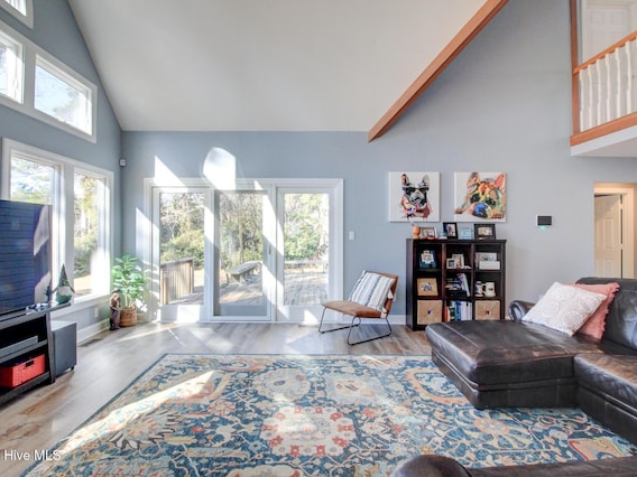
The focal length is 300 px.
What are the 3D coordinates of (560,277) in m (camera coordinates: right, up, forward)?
(3.47, -0.56, 4.33)

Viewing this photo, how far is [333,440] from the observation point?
1.85m

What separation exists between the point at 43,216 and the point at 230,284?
2260 millimetres

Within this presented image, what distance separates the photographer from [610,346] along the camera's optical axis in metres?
2.26

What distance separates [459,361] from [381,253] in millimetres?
2182

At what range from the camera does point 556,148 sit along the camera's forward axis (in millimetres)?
4314

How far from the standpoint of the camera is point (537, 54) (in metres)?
4.24

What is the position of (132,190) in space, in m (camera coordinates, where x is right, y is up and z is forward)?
(-2.70, 0.69, 4.35)

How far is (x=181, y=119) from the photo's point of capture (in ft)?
13.9

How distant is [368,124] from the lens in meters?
4.24

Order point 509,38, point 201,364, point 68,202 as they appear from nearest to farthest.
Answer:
1. point 201,364
2. point 68,202
3. point 509,38

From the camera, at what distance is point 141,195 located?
14.3ft

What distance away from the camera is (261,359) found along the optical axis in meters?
3.01

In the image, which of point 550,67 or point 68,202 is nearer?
point 68,202

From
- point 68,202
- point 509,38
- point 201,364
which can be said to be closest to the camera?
point 201,364

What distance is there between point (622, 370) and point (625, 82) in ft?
12.3

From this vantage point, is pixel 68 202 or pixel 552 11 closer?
pixel 68 202

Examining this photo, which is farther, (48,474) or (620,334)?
(620,334)

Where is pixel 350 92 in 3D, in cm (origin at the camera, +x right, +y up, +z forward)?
(42, 193, 395)

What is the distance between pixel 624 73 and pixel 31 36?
6556 millimetres

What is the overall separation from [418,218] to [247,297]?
107 inches

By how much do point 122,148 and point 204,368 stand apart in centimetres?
347

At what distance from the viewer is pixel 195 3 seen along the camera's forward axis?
323cm
